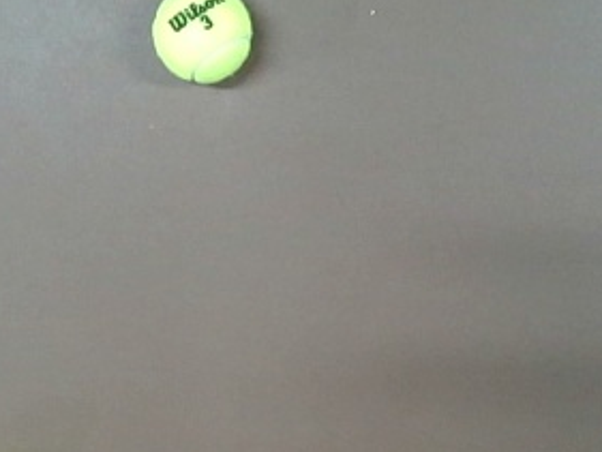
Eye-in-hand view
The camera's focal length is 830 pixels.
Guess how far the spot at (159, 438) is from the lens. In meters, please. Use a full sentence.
The depth at the spot at (159, 438) is 0.671 m.

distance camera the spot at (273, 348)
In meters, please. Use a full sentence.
The depth of the spot at (273, 348) is 0.660 m.

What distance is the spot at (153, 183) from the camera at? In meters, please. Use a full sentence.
From where the picture was taken, the spot at (153, 183) is about 0.643 m away.

